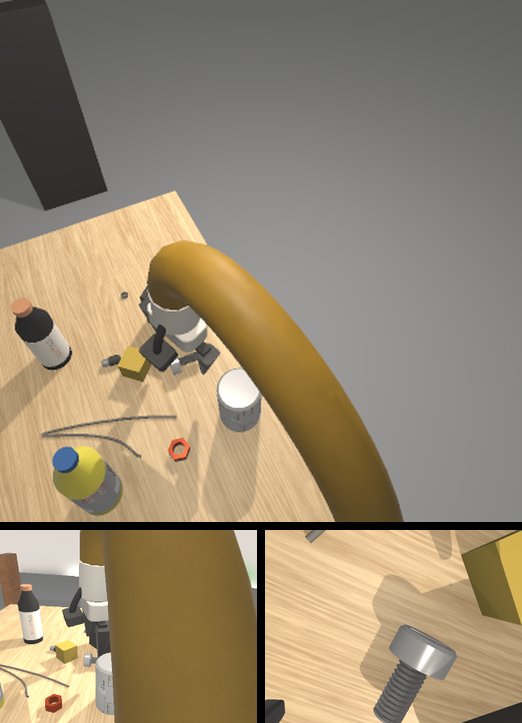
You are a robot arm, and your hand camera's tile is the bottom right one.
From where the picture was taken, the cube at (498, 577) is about 11.8 centimetres away.
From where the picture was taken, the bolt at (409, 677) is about 13.4 centimetres away.
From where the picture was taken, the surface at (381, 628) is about 15.4 centimetres away.
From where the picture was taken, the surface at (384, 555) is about 14.6 centimetres away.
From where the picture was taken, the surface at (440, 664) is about 12.2 centimetres away.
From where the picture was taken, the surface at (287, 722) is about 15.9 centimetres away.
